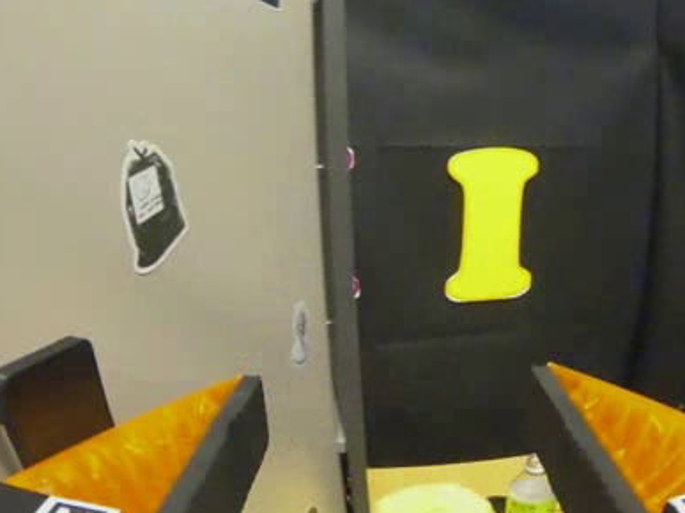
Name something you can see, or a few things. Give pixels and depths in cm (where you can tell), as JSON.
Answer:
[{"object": "dark handle", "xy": [39, 398]}, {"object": "swung-open cabinet door", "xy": [39, 94]}, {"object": "small green-labelled bottle", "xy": [530, 510], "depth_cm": 59.9}]

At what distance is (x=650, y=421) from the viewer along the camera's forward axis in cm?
11.1

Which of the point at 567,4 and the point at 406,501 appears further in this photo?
the point at 567,4

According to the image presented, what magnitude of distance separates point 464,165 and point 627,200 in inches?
12.82

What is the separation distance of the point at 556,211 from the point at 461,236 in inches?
7.02

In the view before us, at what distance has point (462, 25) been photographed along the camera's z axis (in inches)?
33.62

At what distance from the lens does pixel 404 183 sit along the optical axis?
0.926 m

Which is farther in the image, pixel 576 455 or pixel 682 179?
pixel 682 179

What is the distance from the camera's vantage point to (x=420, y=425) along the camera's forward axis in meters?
1.062

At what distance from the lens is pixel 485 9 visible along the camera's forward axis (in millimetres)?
848

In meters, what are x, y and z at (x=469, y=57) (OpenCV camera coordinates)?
(0.207, -0.366, 0.871)

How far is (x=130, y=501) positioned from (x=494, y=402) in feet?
3.443

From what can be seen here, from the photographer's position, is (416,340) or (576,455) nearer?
(576,455)

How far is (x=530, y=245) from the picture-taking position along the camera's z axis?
973 millimetres

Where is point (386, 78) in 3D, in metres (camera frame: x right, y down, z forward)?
(0.069, -0.321, 0.874)

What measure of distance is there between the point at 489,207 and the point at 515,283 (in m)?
0.168

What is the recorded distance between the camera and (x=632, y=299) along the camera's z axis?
102.0 centimetres

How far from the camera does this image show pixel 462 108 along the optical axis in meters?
0.896
